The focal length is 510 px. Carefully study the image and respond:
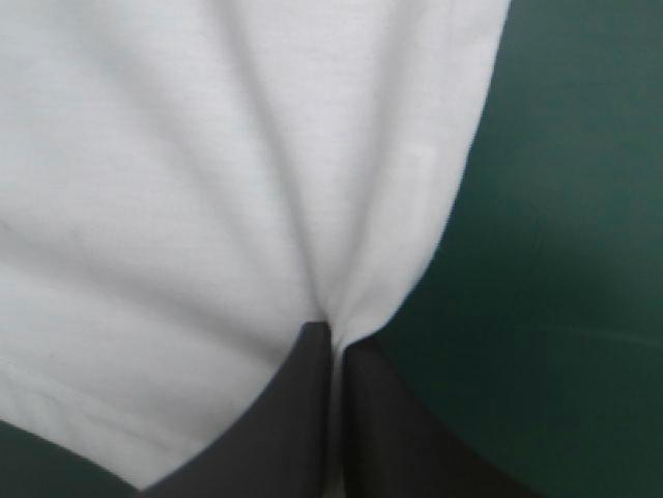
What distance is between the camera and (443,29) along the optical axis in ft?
0.396

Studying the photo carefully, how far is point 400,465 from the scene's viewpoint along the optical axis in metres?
0.066

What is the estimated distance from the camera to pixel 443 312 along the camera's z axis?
0.133 m

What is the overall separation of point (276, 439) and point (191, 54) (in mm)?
101

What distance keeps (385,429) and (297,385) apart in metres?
0.019

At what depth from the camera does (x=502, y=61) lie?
0.400 feet

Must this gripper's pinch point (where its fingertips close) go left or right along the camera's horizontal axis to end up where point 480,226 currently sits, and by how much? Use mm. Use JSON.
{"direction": "right", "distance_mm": 36}

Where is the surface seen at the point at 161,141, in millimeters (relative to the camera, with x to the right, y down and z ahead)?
(-45, -22, 137)

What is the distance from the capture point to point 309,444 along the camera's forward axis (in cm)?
7.2

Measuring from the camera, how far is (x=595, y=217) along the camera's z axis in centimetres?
12.3

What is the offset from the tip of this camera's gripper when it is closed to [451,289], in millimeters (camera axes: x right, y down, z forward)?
(30, -15, 10)

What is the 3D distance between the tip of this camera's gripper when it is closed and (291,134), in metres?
0.056

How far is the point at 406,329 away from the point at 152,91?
0.092 meters

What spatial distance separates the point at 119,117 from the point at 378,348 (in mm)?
93

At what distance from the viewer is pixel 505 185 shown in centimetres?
12.7

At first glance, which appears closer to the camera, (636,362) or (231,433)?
(231,433)

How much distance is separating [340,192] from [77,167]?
7.3 cm

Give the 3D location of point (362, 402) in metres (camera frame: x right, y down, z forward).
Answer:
(0.005, 0.029, 0.084)

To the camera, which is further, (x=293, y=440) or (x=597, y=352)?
(x=597, y=352)

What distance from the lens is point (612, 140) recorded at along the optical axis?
0.120m

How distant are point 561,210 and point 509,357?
0.040 meters

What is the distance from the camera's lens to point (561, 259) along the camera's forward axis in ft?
0.413

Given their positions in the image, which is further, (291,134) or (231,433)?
(291,134)

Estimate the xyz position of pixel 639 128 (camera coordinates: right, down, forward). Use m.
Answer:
(0.071, -0.022, 0.118)
